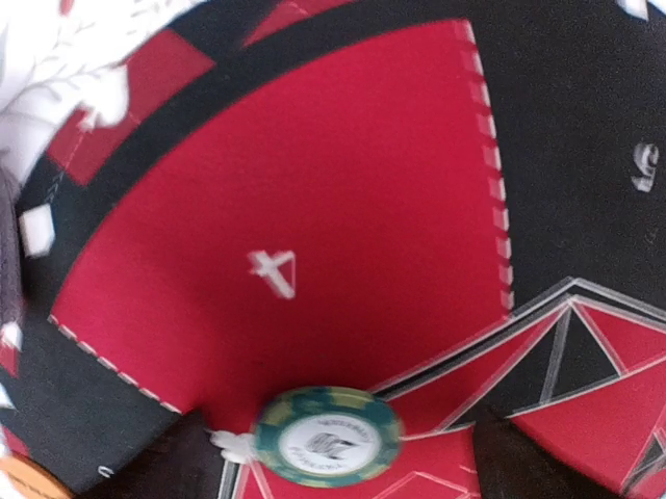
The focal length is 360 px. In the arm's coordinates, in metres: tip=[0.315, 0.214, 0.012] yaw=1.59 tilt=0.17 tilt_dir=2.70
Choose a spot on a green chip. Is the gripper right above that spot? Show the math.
Green chip: at (325, 437)
Where the gripper would land: (339, 427)
Offset right in the image ≈ -0.005 m
Offset up in the image ≈ 0.003 m
Image right, in the arm's axes = (cos(yaw), sin(yaw)) = (cos(1.59), sin(1.59)) = (-0.019, 1.000)
Image up, in the arm's axes = (-sin(yaw), cos(yaw)) = (-1.000, -0.019)
Move = offset right × image right + offset up × image up = -0.005 × (-0.019, 1.000) + 0.003 × (-1.000, -0.019) = (-0.003, -0.005) m
Target = tip + move = (0.315, 0.214) + (-0.003, -0.005) = (0.312, 0.209) m
Length of the move = √((-0.003)² + (-0.005)²) = 0.006 m
Lined up (within 0.02 m)? 0.006 < 0.02, so yes
